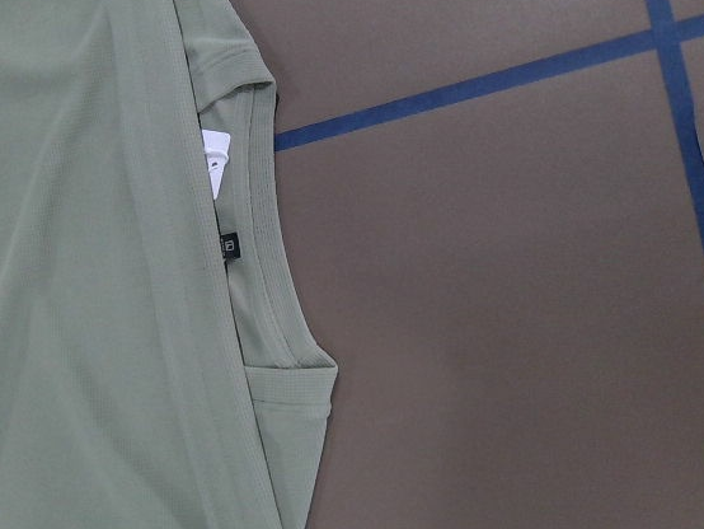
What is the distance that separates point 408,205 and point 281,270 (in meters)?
0.08

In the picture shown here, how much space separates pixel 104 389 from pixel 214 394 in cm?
7.7

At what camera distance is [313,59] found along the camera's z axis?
0.33 meters

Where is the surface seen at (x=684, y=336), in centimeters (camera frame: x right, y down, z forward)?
(15.0, 3.3, 26.9)

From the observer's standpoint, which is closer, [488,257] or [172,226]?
[488,257]

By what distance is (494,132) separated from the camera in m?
0.30

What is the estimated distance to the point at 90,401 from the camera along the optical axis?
350 mm

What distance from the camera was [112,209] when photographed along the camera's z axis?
13.94 inches

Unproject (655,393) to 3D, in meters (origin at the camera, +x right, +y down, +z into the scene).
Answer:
(0.138, 0.059, 0.271)

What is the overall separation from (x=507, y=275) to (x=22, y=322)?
29.7 cm

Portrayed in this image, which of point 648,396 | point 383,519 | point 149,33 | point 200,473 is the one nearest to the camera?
point 648,396

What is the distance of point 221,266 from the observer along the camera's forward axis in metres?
0.33

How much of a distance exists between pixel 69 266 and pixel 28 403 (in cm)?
9.1

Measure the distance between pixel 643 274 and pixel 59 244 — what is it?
0.33m

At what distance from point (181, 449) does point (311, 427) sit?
8.2cm

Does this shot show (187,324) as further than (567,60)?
Yes

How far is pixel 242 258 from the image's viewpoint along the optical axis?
32.9cm

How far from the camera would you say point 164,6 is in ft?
1.16

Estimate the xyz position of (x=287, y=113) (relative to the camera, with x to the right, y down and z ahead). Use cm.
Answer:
(-3.6, -8.5, 32.9)

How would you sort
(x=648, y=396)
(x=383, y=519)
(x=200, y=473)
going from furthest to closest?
(x=200, y=473) → (x=383, y=519) → (x=648, y=396)

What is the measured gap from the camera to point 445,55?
0.31 m

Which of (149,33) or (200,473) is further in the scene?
(149,33)

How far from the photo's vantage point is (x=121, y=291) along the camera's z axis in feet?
1.14
